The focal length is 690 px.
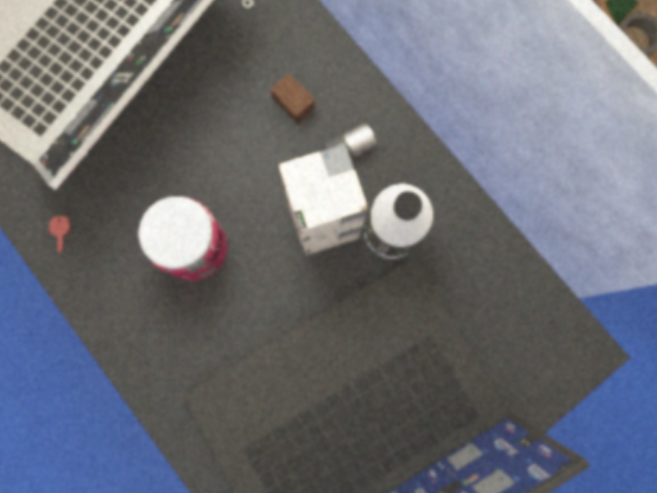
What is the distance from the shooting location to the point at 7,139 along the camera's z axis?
88.2cm

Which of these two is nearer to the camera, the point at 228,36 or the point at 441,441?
the point at 441,441

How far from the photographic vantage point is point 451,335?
2.798 ft

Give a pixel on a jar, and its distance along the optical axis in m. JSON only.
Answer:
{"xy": [183, 238], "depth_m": 0.755}

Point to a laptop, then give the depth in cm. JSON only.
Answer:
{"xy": [66, 36], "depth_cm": 90.2}

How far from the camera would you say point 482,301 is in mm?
871

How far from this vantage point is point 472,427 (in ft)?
2.749

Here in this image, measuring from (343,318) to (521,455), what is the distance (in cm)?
25.6

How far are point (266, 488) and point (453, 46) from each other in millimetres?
752

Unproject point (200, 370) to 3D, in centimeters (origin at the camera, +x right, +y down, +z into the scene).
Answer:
(-15.8, 15.2, 85.6)

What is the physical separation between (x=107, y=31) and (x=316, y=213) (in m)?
0.440

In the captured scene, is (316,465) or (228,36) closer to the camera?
(316,465)

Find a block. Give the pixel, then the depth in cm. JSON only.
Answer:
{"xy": [293, 98], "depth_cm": 86.8}

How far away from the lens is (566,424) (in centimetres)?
151.6

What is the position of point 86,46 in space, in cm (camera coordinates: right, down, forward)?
(-32.3, -26.8, 90.1)

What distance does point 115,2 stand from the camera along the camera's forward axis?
90.9 cm

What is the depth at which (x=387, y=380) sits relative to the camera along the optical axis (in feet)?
2.771

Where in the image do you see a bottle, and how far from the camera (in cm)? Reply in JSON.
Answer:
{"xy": [397, 222], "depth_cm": 72.5}

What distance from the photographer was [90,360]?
1.525m

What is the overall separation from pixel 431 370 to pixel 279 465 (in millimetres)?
213
